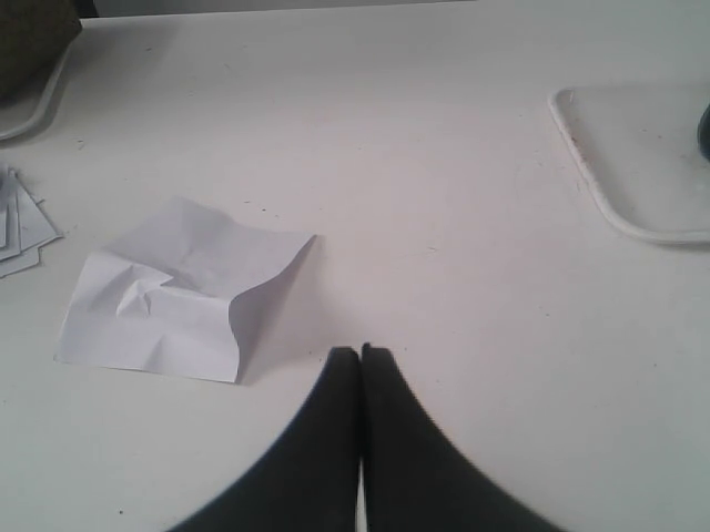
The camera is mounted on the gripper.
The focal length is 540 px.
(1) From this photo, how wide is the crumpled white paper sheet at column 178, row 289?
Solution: roughly 11.0 cm
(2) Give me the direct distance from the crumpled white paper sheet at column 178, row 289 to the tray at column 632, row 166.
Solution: Estimated: 31.9 cm.
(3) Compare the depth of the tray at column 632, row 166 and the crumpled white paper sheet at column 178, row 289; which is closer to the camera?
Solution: The crumpled white paper sheet, I think.
